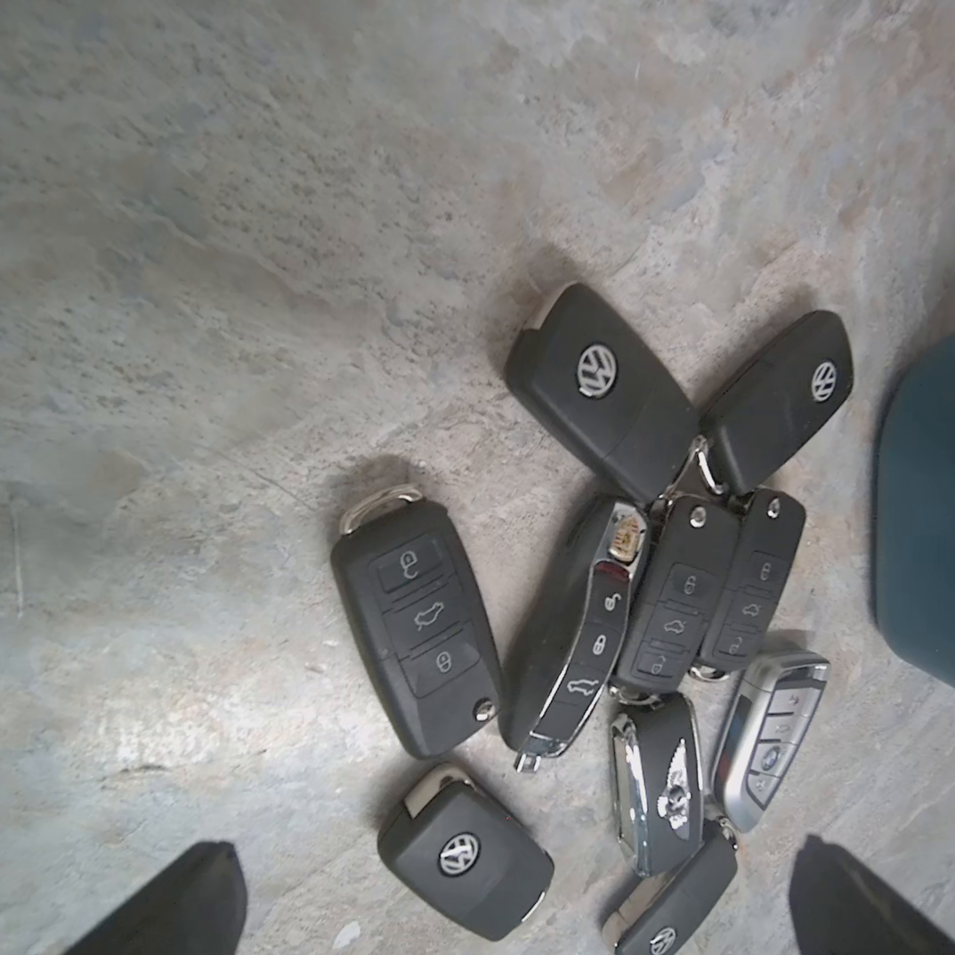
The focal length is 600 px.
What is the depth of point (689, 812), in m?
0.22
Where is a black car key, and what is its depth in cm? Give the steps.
Location: (402, 568)
Endpoints: (356, 640), (481, 599)
Apparent size = sqrt((481 - 356)**2 + (640 - 599)**2) = 132 px
True size ~ 3.3 cm
Distance from the camera = focal length * true size / apparent size = 600 * 3.3 / 132 = 15.0 cm
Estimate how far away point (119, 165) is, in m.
0.11
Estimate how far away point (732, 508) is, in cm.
20.5
